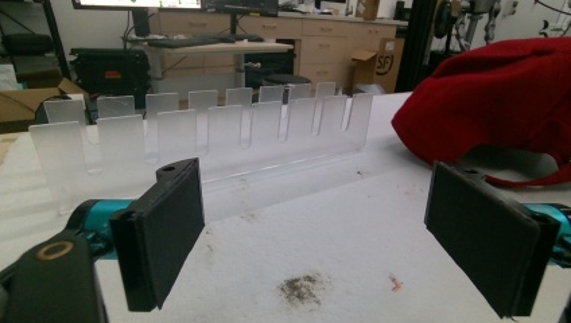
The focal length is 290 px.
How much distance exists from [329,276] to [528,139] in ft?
0.829

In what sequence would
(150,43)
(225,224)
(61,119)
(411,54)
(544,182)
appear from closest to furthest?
(225,224)
(61,119)
(544,182)
(150,43)
(411,54)

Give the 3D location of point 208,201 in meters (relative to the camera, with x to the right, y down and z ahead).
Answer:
(-0.064, 0.033, 0.241)

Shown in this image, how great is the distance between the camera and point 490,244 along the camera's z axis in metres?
0.075

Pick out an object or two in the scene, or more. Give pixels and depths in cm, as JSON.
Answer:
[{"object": "cap", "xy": [497, 101], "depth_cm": 27.1}]

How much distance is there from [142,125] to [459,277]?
238 millimetres

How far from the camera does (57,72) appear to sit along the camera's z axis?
87.90 inches

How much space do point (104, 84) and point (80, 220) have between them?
2716 millimetres

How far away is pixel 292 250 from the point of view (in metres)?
0.193

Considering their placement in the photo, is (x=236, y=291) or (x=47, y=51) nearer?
(x=236, y=291)

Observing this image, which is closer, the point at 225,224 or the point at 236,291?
the point at 236,291

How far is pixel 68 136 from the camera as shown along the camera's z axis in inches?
7.71

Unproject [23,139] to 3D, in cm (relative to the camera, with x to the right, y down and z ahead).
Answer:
(-29.9, -2.5, 33.1)

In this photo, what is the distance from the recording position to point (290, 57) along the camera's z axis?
2.275 meters

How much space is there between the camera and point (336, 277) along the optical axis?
175 millimetres

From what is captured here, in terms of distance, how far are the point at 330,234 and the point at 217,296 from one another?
8.8cm

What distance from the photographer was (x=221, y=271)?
175mm

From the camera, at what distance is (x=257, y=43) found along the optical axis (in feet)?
5.688
